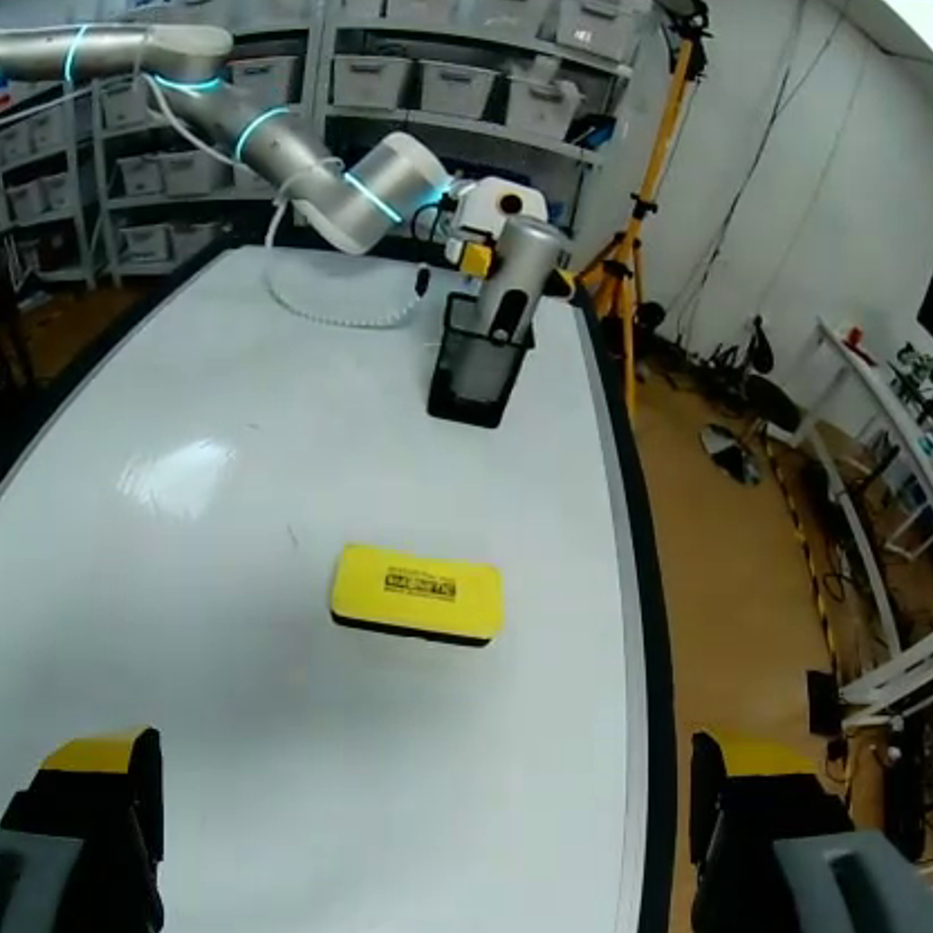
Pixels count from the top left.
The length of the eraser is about 11.1 cm.
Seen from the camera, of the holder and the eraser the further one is the holder.
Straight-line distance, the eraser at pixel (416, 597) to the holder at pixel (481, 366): 21.2 cm.
